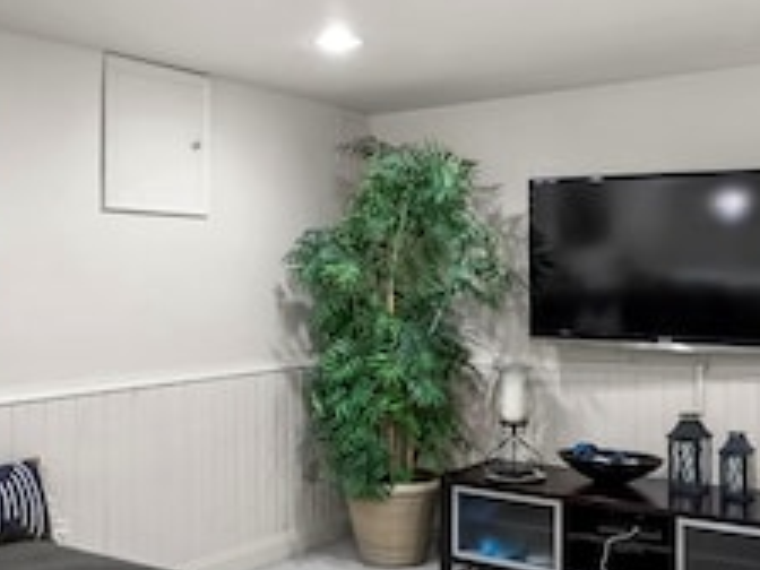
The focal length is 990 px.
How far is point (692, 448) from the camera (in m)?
4.195
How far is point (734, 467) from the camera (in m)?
4.051
